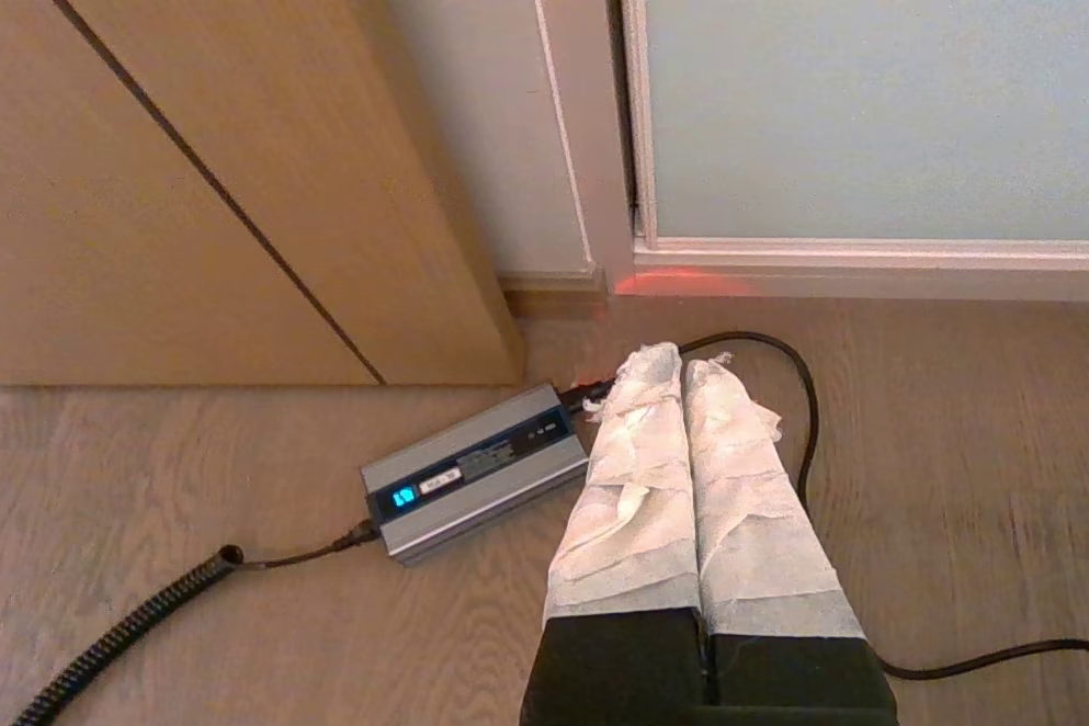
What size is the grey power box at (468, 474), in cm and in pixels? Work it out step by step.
Actual size ≈ 21.8 cm
Edge pixels: (373, 521), (571, 425)
Size in pixels = sqrt((571 - 373)^2 + (521 - 425)^2) = 220 px
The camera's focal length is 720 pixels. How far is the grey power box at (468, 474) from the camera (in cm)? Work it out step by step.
Depth = focal length * actual size / size in pixels = 720 * 21.8 / 220 = 71.3 cm
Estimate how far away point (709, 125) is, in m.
0.636
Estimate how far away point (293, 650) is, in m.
0.713
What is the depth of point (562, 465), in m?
0.714
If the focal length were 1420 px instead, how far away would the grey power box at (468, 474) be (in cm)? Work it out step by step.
Depth = focal length * actual size / size in pixels = 1420 * 21.8 / 220 = 140.7 cm
